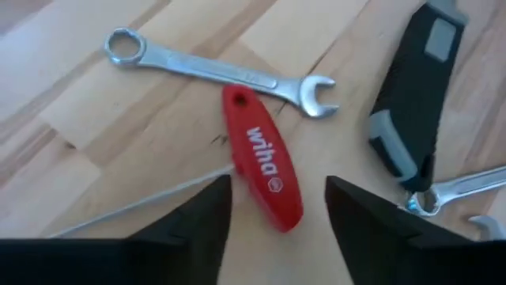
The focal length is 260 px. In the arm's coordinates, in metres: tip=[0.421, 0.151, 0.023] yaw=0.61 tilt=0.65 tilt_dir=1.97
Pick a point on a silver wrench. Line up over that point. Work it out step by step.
Silver wrench: pixel (213, 67)
Where the gripper would land: (275, 190)
Offset right in the picture ≈ -0.032 m
Offset up in the picture ≈ 0.068 m
Picture right, in the arm's axes = (cos(yaw), sin(yaw)) = (cos(0.61), sin(0.61)) = (0.820, 0.573)
Picture up, in the arm's axes = (-sin(yaw), cos(yaw)) = (-0.573, 0.820)
Move = offset right × picture right + offset up × picture up = -0.032 × (0.820, 0.573) + 0.068 × (-0.573, 0.820) = (-0.065, 0.037) m
Target = tip + move = (0.421, 0.151) + (-0.065, 0.037) = (0.356, 0.188) m
Length of the move = √((-0.065)² + 0.037²) = 0.075 m
Lined up before the move (within 0.02 m)? 0.075 ≥ 0.02, so no
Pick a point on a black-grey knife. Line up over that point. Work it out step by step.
Black-grey knife: pixel (410, 102)
Where the gripper would land: (275, 190)
Offset right in the picture ≈ 0.070 m
Offset up in the picture ≈ 0.045 m
Picture right, in the arm's axes = (cos(yaw), sin(yaw)) = (cos(0.61), sin(0.61)) = (0.820, 0.573)
Picture up, in the arm's axes = (-sin(yaw), cos(yaw)) = (-0.573, 0.820)
Move = offset right × picture right + offset up × picture up = 0.070 × (0.820, 0.573) + 0.045 × (-0.573, 0.820) = (0.032, 0.077) m
Target = tip + move = (0.421, 0.151) + (0.032, 0.077) = (0.453, 0.228) m
Length of the move = √(0.032² + 0.077²) = 0.083 m
Lined up before the move (within 0.02 m)? 0.083 ≥ 0.02, so no
